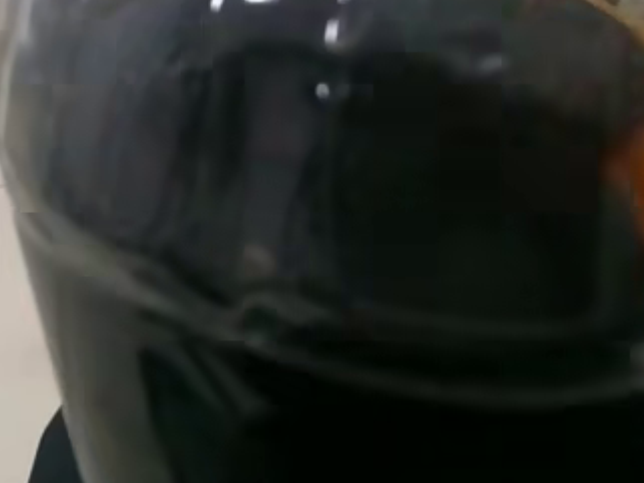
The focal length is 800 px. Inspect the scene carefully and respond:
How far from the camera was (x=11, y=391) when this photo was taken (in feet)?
0.55

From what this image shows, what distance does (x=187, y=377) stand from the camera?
0.09 m

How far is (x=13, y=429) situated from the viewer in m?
0.16

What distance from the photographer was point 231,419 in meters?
0.09

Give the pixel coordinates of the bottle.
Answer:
[406,301]

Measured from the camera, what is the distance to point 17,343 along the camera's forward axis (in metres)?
0.18

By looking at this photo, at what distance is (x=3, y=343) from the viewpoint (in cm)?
17.7

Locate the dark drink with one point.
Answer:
(406, 361)

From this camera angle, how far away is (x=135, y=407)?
0.358 feet
